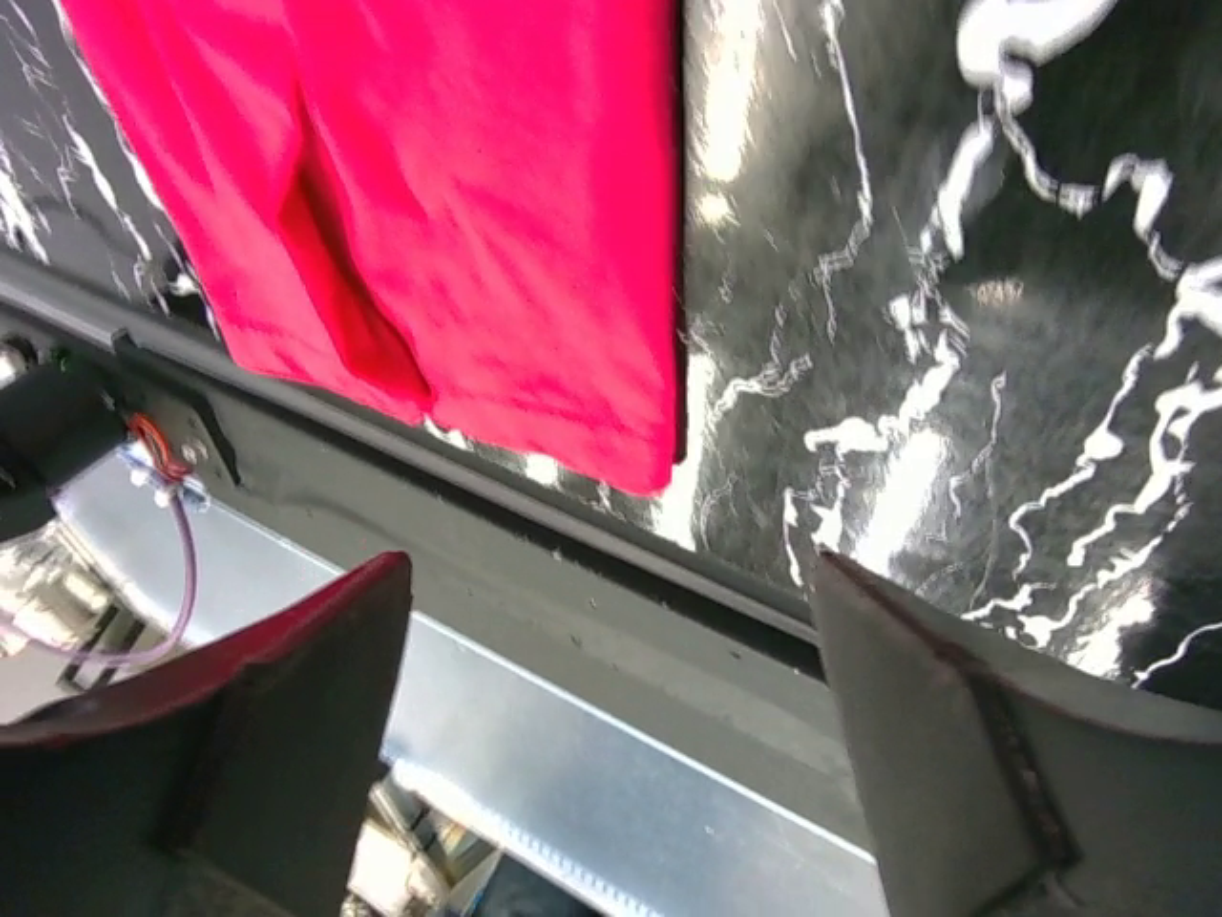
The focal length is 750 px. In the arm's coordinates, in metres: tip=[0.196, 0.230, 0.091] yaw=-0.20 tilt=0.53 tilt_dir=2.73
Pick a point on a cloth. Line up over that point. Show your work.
Cloth: pixel (417, 191)
Where the gripper would land: (763, 354)
Error right in the picture ~ -0.107 m
Error up in the picture ~ 0.026 m
Picture right, in the arm's axes = (cos(yaw), sin(yaw)) = (cos(-0.20), sin(-0.20)) = (0.980, -0.199)
Picture up, in the arm's axes = (-sin(yaw), cos(yaw)) = (0.199, 0.980)
Move = error right * picture right + error up * picture up = -0.107 * (0.980, -0.199) + 0.026 * (0.199, 0.980) = (-0.100, 0.047) m
Target = tip + move = (0.196, 0.230) + (-0.100, 0.047) = (0.096, 0.277) m
Length of the move = sqrt((-0.100)**2 + 0.047**2) = 0.110 m
Lined up to begin with (within 0.02 m)? 0.110 >= 0.02, so no
